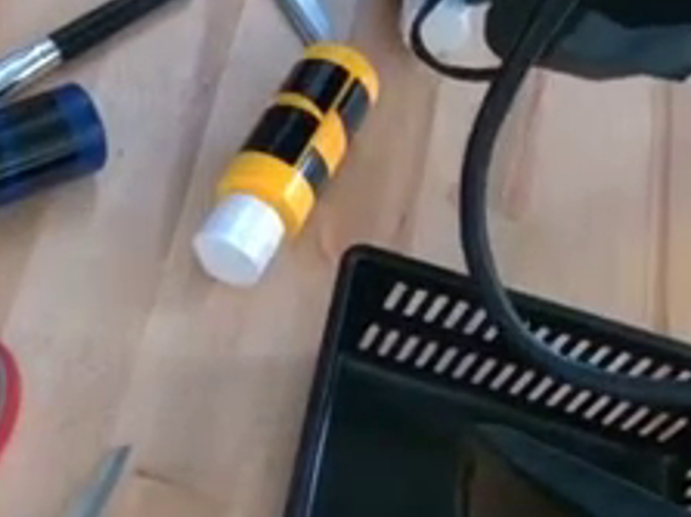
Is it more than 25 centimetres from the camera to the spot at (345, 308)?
yep
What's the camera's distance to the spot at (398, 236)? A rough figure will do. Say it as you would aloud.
thirty-nine centimetres
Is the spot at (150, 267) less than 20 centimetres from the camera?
nope
